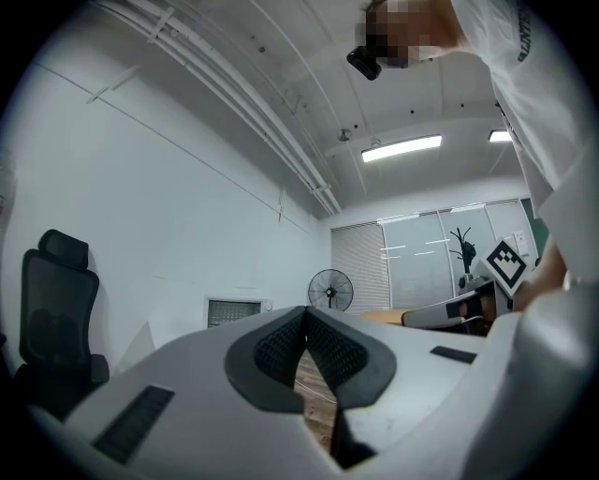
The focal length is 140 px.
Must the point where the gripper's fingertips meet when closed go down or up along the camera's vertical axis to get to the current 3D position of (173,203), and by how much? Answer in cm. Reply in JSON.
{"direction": "up", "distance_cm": 33.0}

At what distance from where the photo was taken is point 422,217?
6.932ft

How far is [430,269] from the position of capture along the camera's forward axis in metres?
1.841

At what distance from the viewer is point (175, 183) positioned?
88.3cm

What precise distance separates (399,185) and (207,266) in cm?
341.5

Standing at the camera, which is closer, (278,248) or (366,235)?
(278,248)

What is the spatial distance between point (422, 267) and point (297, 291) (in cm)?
213.0

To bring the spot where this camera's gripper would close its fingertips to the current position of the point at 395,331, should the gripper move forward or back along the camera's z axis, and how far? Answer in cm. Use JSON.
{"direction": "back", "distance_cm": 4.8}

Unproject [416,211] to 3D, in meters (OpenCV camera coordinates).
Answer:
(2.129, -0.513, 2.181)

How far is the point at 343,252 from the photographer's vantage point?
271.5 centimetres

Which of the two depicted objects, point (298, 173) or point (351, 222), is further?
point (351, 222)

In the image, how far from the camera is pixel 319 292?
2321 mm

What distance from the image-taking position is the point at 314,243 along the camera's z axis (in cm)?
290.0

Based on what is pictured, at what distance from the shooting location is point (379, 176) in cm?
270.8

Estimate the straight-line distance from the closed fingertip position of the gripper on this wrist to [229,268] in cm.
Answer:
136.5

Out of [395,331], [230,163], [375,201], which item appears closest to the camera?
[395,331]

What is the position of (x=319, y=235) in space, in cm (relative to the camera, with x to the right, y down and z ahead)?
(37.8, -7.1, 305.0)

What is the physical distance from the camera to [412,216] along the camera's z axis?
2.226 m

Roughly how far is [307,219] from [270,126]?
1757 millimetres

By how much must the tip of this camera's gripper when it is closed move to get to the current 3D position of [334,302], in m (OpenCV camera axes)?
(0.534, 1.008, 2.111)

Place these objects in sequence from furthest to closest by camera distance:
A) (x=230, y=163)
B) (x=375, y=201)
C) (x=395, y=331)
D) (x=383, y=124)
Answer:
(x=375, y=201) > (x=383, y=124) > (x=230, y=163) > (x=395, y=331)

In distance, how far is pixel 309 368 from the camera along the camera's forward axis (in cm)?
150.5

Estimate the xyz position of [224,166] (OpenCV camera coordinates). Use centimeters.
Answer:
(-84.2, -78.4, 131.5)

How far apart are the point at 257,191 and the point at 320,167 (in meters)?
1.619

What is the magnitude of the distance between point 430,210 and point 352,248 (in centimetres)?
167.5

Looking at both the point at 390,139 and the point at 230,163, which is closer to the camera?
the point at 230,163

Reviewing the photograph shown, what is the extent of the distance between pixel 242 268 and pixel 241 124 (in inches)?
75.71
